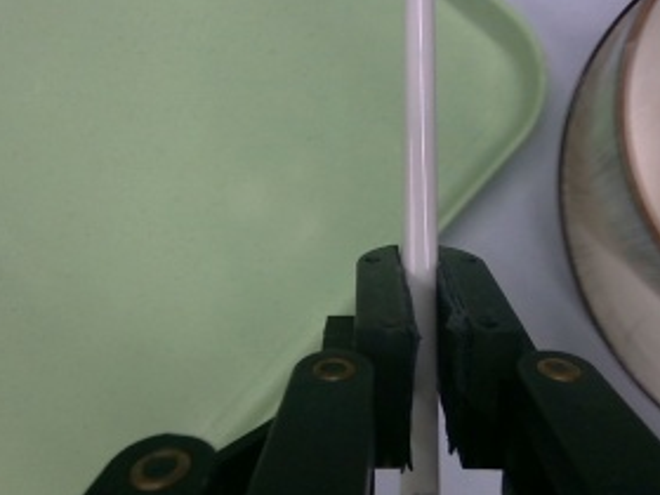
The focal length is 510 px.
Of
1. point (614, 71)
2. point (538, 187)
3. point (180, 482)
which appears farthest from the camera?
point (538, 187)

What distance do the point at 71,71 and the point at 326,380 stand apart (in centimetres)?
19.3

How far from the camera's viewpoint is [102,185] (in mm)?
202

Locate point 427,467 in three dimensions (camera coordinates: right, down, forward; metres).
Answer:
(0.017, 0.039, 0.088)

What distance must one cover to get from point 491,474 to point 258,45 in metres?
0.182

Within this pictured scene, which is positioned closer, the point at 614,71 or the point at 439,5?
the point at 614,71

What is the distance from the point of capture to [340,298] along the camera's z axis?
186 mm

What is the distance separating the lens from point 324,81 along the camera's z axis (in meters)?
0.197

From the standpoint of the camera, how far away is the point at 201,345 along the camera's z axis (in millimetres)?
191

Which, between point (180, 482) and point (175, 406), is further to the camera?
point (175, 406)

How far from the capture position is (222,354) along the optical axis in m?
0.189

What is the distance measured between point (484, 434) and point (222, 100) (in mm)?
164

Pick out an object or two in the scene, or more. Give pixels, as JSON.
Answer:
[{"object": "chopstick", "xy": [418, 119]}]

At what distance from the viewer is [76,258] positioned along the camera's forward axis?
20.0 centimetres

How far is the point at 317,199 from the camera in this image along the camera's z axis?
0.191 metres

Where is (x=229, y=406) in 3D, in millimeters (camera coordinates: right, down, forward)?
(-36, 58, 187)

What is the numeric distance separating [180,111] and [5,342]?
0.108 metres

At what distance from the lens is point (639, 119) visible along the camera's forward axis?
138 mm
